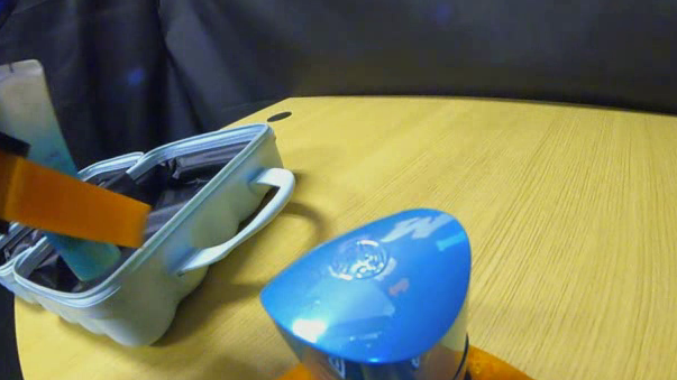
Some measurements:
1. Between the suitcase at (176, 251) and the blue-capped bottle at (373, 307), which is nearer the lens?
the blue-capped bottle
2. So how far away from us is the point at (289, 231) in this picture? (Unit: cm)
about 35.4 centimetres
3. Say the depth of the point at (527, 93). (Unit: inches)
about 19.8 inches
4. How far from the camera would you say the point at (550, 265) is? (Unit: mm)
about 218 millimetres
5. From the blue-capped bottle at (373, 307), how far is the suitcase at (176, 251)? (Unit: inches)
about 9.7 inches
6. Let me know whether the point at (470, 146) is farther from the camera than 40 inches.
no
